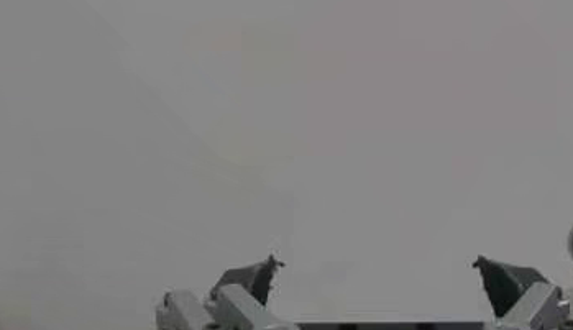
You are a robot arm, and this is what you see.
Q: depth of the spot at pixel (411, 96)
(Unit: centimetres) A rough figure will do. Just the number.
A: 58
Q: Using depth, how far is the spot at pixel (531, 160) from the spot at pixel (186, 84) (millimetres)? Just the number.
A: 390
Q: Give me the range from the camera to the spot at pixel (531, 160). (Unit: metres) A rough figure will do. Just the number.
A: 0.57
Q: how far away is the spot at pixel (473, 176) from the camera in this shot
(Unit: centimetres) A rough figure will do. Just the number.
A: 58
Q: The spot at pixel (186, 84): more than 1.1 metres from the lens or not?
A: Nope.
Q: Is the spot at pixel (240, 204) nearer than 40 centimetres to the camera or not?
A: Nope.
